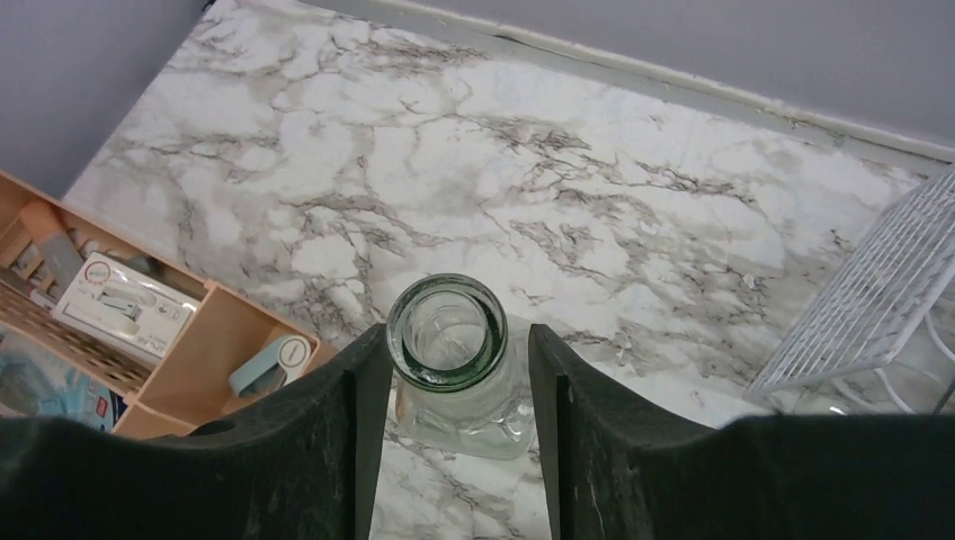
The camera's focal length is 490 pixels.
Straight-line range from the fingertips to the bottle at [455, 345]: 3.3 centimeters.
